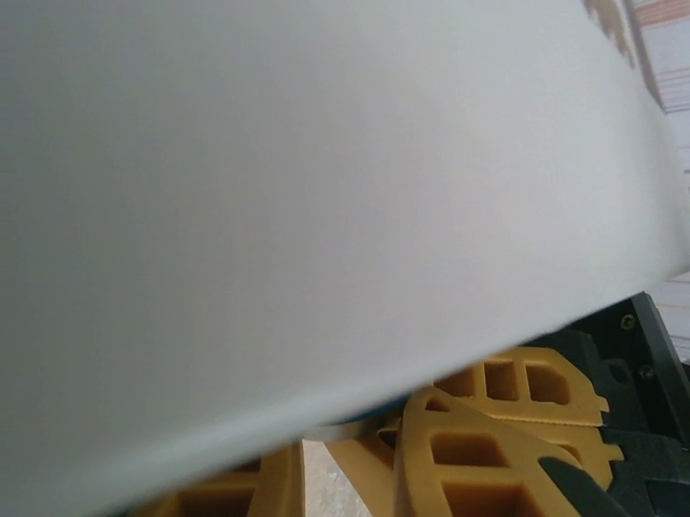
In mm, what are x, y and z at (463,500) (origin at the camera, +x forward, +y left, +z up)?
(59, -17, -34)

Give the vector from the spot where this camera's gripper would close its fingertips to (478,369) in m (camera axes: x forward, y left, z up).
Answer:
(0.012, -0.034, 0.005)

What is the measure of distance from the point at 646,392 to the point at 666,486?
0.024 metres

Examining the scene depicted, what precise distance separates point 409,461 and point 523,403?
0.166 ft

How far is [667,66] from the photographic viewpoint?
1.668 ft

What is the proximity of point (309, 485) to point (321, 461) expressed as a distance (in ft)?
0.040

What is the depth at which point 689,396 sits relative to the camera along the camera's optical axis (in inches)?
4.36

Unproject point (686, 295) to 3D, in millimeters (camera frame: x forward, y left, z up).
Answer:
(526, -438, -51)

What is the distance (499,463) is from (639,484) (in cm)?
5.2

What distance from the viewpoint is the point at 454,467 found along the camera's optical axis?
2.38 inches

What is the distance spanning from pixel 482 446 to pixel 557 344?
5.5cm

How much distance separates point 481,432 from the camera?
7.1cm

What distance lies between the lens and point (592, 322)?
12.9cm

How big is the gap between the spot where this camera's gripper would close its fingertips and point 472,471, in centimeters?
3.9

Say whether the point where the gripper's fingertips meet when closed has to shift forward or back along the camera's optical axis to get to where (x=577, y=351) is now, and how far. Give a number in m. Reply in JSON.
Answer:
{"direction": "forward", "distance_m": 0.018}

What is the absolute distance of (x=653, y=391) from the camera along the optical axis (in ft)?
0.359

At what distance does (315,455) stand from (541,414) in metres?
0.136

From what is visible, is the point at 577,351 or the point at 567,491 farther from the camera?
the point at 577,351

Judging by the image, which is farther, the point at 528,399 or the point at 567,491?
the point at 528,399

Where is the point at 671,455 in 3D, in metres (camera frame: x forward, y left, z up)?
(0.098, -0.078, -0.047)

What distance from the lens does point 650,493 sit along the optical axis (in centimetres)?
9.2

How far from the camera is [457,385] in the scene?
0.105 m

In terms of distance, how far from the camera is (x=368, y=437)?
9.5 cm
